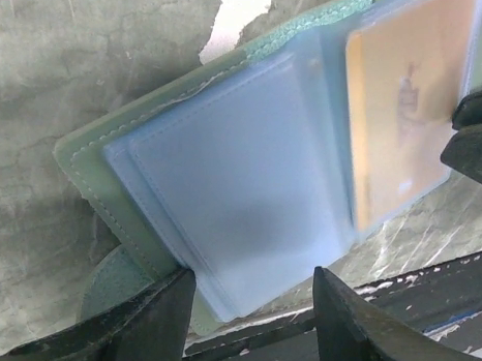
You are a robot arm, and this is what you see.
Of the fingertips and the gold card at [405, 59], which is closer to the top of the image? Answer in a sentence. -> The gold card at [405, 59] is nearer the top of the image than the fingertips.
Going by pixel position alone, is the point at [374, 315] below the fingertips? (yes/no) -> Yes.
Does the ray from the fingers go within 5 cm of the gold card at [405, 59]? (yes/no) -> no
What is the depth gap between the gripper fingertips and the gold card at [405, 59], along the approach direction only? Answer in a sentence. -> The forward offset of the gold card at [405, 59] from the gripper's fingertips along the gripper's axis is 0.049 m.
